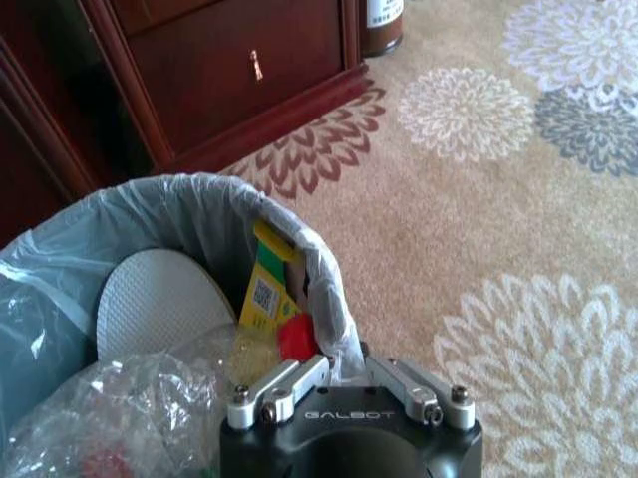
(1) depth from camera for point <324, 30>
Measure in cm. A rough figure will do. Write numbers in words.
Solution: Eighty-two centimetres
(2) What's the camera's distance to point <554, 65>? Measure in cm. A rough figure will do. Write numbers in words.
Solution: Eighty-nine centimetres
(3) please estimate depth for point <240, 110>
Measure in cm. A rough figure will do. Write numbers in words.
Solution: Eighty-one centimetres
